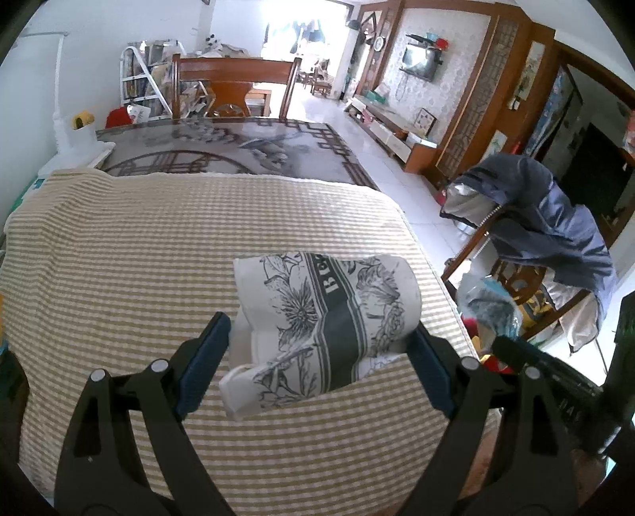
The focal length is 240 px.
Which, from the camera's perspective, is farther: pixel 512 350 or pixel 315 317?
pixel 512 350

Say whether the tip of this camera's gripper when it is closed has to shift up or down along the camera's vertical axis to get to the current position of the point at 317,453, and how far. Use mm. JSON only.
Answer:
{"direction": "down", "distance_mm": 152}

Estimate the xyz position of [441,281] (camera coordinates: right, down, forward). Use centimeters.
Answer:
(19.8, 5.0, 34.9)

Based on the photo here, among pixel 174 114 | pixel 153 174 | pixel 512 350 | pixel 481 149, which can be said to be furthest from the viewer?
pixel 481 149

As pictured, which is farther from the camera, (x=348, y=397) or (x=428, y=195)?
(x=428, y=195)

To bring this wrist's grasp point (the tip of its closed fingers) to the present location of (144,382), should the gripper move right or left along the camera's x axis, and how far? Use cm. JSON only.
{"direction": "left", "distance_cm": 5.4}

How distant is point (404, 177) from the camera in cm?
238.7

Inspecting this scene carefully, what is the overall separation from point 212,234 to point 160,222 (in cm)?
8.8

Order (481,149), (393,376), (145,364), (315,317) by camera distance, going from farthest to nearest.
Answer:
(481,149)
(393,376)
(145,364)
(315,317)

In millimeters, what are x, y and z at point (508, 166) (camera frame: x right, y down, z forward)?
(542, -236, 501)

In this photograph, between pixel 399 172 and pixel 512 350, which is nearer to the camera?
pixel 512 350

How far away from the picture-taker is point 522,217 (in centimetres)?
47.7

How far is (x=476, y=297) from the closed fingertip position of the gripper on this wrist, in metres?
0.136

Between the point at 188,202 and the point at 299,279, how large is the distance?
1.071ft

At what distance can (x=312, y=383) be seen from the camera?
8.0 cm

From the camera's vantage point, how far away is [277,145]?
0.544 meters

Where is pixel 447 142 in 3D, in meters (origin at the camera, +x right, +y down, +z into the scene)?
(1.436, -1.179, 2.218)

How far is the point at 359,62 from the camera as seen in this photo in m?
3.612

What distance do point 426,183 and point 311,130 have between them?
7.321 ft

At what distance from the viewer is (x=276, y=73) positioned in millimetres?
611

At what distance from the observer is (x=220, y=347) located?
9.1 centimetres

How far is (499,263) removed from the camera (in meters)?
0.584

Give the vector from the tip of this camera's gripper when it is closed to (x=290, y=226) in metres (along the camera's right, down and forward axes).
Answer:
(-0.037, -0.069, 0.228)

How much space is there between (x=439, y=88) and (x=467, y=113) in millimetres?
638

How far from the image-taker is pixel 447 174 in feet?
7.530

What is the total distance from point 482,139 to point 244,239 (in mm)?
2505

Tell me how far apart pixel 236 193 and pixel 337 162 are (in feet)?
0.891
